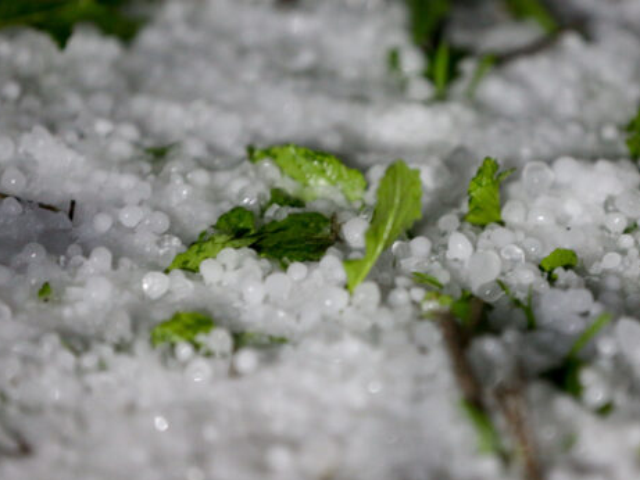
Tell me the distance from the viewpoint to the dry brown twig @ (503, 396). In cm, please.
37.8cm
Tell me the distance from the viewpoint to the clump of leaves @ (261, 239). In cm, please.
44.7cm
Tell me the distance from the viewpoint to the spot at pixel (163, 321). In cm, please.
41.9cm
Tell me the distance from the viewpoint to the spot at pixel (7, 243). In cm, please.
44.9cm
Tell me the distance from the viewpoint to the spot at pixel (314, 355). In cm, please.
40.6cm
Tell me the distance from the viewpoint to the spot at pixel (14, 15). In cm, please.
53.9cm
